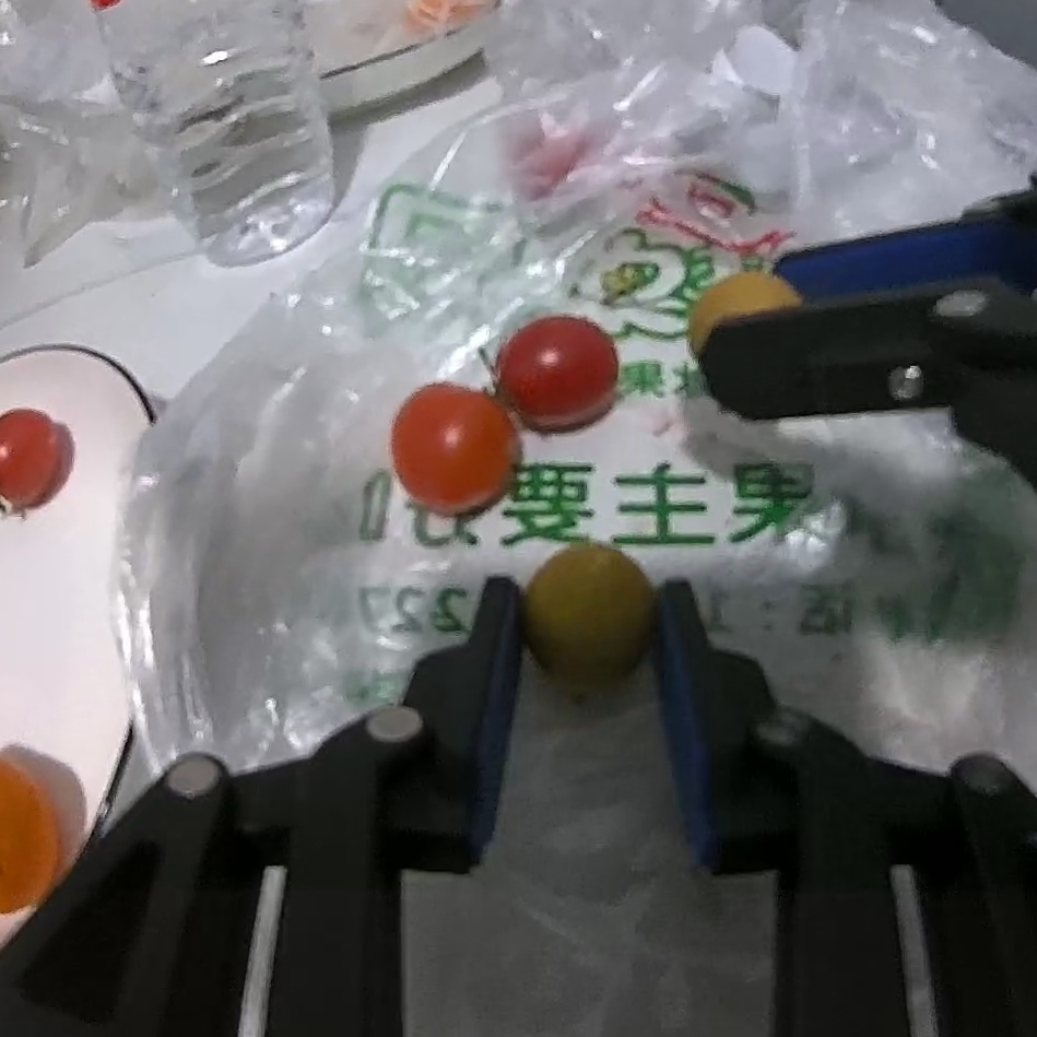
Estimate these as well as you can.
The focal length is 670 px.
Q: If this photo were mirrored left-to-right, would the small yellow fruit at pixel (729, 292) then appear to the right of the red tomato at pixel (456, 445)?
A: no
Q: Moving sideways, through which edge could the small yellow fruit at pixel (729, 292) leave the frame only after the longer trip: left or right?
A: left
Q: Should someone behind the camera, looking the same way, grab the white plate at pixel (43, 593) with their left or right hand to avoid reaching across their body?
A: left
